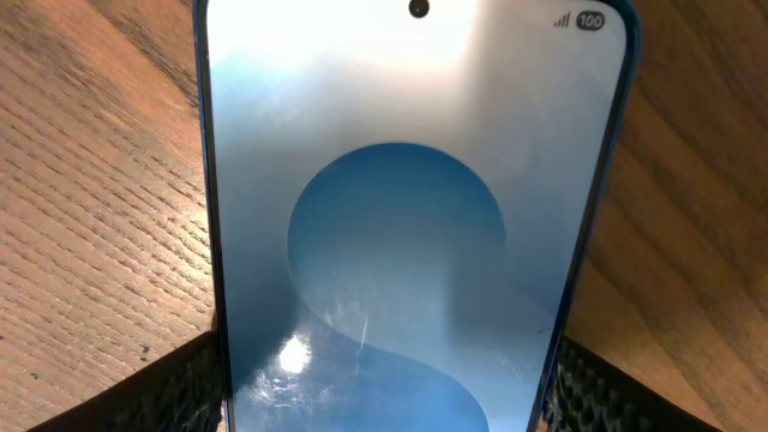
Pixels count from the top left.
In the gripper frame, what is the left/right and up/down move toward the phone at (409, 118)? A rough figure will do. Spell it out.

Right by one centimetre; up by six centimetres

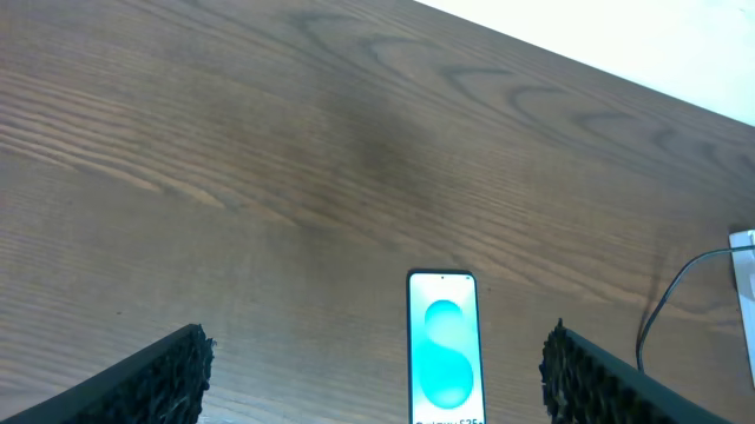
In the gripper frame, what is the left/right and up/down move toward the phone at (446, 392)? A rough figure will do. Spell it out.

Right by six centimetres; down by twenty-five centimetres

